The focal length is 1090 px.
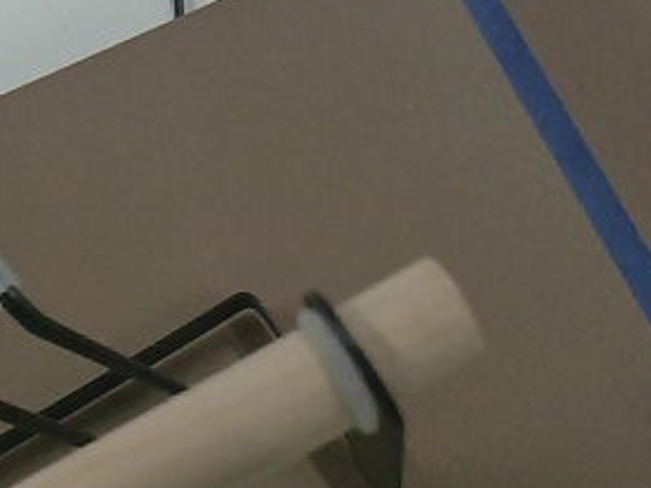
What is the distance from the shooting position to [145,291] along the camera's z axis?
323 millimetres

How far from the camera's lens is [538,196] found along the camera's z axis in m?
0.326

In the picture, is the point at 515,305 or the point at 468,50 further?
the point at 468,50

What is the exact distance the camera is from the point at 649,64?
338mm

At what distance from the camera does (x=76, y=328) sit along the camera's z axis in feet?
1.048

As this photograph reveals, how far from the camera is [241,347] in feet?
1.034

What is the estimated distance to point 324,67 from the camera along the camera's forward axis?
1.125 feet

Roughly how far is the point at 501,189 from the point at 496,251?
0.019m

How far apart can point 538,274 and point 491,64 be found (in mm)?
68

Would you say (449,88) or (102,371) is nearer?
(102,371)

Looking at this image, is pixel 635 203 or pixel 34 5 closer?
pixel 635 203

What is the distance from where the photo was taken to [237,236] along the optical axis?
1.071 ft

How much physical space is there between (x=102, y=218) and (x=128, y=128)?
1.18 inches

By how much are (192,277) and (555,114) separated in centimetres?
11.9

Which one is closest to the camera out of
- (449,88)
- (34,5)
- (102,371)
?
(102,371)

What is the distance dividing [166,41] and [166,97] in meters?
0.020

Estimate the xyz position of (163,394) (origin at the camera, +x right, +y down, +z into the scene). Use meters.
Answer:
(-0.046, 0.043, 0.310)

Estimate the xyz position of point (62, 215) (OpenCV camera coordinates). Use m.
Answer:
(-0.080, -0.009, 0.332)

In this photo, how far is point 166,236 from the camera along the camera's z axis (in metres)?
0.328

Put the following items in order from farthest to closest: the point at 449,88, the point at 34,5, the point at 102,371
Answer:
the point at 34,5 → the point at 449,88 → the point at 102,371

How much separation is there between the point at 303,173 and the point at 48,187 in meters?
0.079

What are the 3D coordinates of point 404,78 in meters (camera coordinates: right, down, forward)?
(0.024, -0.050, 0.340)

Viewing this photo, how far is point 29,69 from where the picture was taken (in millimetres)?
466
